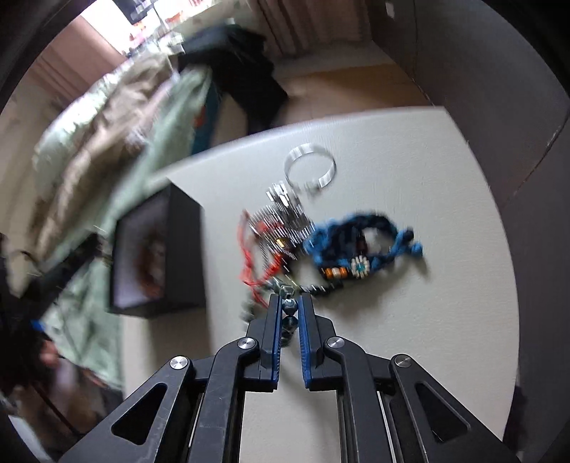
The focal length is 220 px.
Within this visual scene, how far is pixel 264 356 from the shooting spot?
73 mm

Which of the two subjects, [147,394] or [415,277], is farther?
[415,277]

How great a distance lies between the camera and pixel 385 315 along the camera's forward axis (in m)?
0.15

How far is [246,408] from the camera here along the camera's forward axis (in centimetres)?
15.5

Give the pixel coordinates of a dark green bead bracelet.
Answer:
(289,313)

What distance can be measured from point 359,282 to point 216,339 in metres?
0.14

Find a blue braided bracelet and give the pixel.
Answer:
(359, 242)

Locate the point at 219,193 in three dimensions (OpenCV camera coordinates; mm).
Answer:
(-80, -60, 241)

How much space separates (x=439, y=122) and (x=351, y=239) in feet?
0.59

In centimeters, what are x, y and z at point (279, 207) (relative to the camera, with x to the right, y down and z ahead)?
(-0.9, -3.6, 20.6)

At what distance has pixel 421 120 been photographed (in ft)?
0.60

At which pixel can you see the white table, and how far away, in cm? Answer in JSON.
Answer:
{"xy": [409, 320], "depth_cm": 14.1}

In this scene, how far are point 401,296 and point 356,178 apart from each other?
113mm

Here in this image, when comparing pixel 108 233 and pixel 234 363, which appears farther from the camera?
pixel 108 233

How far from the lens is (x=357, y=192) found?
18.7cm

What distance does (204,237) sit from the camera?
22.8 cm

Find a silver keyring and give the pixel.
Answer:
[310, 167]

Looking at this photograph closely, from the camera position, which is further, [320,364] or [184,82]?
[184,82]

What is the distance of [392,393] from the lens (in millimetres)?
55

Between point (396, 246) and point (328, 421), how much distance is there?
15.2 cm

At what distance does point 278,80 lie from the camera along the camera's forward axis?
103.3cm
